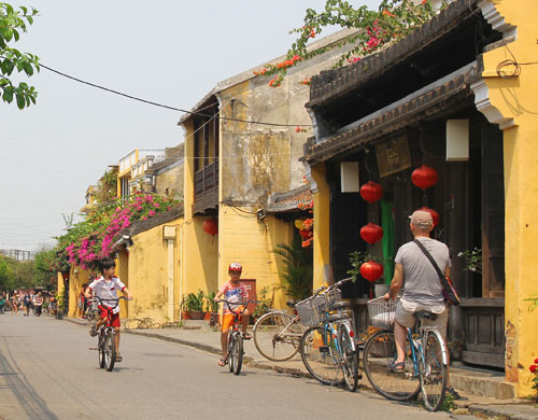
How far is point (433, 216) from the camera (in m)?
12.859
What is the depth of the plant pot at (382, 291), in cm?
1480.5
